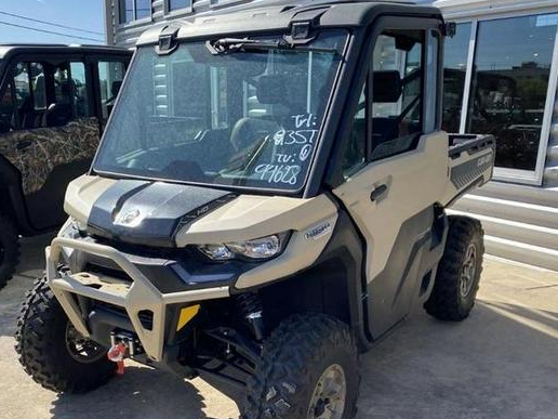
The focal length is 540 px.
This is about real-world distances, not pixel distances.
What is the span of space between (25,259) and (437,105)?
15.0ft

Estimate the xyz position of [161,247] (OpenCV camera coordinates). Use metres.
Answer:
(-0.49, 0.16, 2.23)

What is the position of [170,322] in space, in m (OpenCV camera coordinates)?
(-0.45, 0.47, 2.22)

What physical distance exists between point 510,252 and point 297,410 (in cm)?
429

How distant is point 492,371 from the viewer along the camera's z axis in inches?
140

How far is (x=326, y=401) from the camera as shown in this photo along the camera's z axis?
253 centimetres

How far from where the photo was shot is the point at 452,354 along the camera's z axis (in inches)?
149

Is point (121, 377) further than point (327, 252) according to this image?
Yes

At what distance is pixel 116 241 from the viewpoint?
235 cm

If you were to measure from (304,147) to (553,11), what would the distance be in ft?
13.2

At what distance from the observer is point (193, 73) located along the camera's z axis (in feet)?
9.23

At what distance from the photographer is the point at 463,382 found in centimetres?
341

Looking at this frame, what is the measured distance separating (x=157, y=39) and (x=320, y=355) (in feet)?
6.21

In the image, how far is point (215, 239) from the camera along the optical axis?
84.6 inches

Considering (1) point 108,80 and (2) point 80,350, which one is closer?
(2) point 80,350

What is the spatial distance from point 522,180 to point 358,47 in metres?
3.81

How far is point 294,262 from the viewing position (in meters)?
2.23

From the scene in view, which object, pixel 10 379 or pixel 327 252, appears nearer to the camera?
pixel 327 252

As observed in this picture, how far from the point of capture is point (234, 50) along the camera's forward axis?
2.64 m

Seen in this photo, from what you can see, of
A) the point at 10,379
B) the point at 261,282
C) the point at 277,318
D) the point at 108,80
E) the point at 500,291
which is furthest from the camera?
the point at 108,80

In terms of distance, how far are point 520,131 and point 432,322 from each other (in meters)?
2.53

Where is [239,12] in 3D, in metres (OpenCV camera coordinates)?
(-0.21, -1.06, 2.87)

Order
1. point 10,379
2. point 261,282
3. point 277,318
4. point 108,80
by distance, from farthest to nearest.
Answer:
point 108,80, point 10,379, point 277,318, point 261,282
